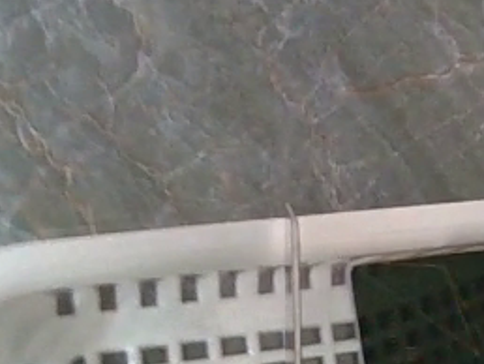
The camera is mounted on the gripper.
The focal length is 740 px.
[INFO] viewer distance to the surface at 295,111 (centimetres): 19.2
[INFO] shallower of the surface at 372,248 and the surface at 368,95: surface at 372,248
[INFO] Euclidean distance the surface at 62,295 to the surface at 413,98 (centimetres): 10.4
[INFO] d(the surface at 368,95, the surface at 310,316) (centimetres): 6.1
